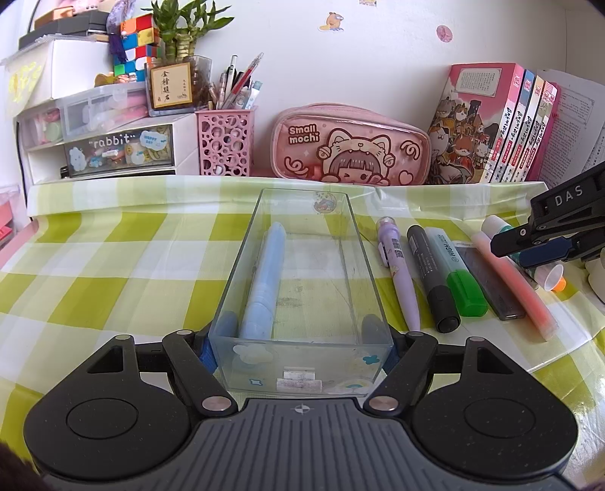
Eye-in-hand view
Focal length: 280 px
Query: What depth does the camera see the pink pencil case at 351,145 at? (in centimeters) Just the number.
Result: 33.6
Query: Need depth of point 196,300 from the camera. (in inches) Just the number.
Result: 7.1
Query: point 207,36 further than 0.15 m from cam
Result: yes
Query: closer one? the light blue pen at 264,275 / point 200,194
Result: light blue pen at 264,275
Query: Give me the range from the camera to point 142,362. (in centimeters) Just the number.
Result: 8.0
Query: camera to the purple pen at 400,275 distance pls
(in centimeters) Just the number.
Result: 20.0
